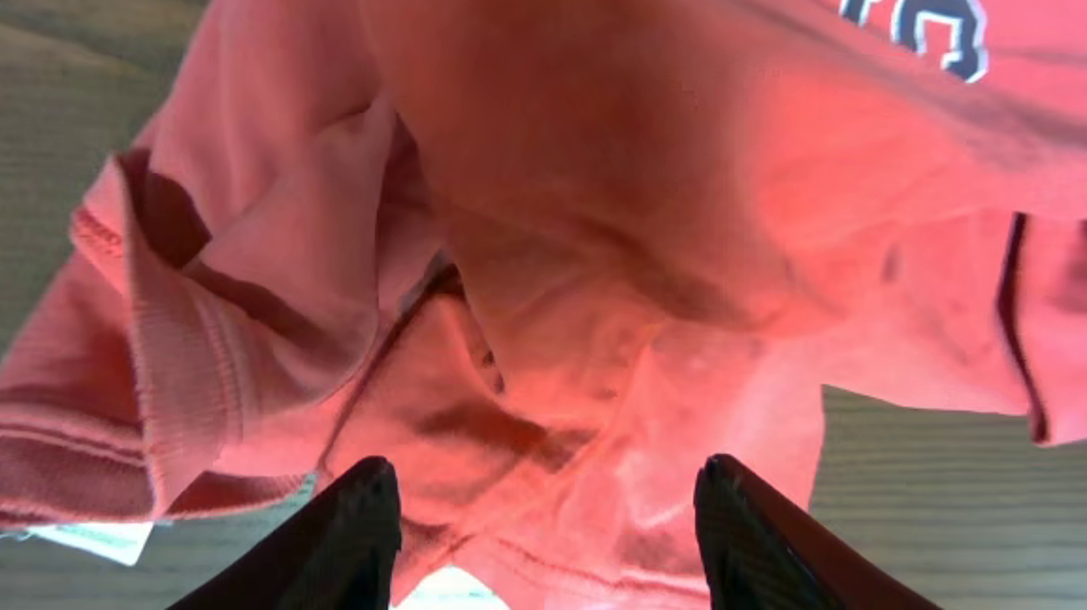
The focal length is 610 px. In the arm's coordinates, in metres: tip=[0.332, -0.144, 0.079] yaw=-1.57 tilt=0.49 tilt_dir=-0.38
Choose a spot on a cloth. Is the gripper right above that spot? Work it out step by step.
Cloth: pixel (558, 189)
Spot straight below the gripper: (492, 396)
Offset right in the picture ≈ 0.016 m
Offset up in the picture ≈ 0.056 m
Picture right, in the arm's axes = (cos(yaw), sin(yaw)) = (cos(-1.57), sin(-1.57)) = (0.001, -1.000)
Picture up, in the arm's axes = (-sin(yaw), cos(yaw)) = (1.000, 0.001)
Move = offset right · picture right + offset up · picture up = 0.016 · (0.001, -1.000) + 0.056 · (1.000, 0.001) = (0.056, -0.016) m
Target = tip + move = (0.332, -0.144) + (0.056, -0.016) = (0.388, -0.160) m
Distance to move = √(0.056² + (-0.016)²) = 0.058 m
Lined up (within 0.02 m)? 0.058 ≥ 0.02, so no
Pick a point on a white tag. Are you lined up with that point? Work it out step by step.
White tag: pixel (115, 541)
Spot straight below the gripper: (492, 396)
Offset right in the picture ≈ -0.101 m
Offset up in the picture ≈ -0.041 m
Picture right, in the arm's axes = (cos(yaw), sin(yaw)) = (cos(-1.57), sin(-1.57)) = (0.001, -1.000)
Picture up, in the arm's axes = (-sin(yaw), cos(yaw)) = (1.000, 0.001)
Move = offset right · picture right + offset up · picture up = -0.101 · (0.001, -1.000) + (-0.041) · (1.000, 0.001) = (-0.041, 0.101) m
Target = tip + move = (0.332, -0.144) + (-0.041, 0.101) = (0.291, -0.043) m
Distance to move = √((-0.041)² + 0.101²) = 0.109 m
Lined up (within 0.02 m)? 0.109 ≥ 0.02, so no
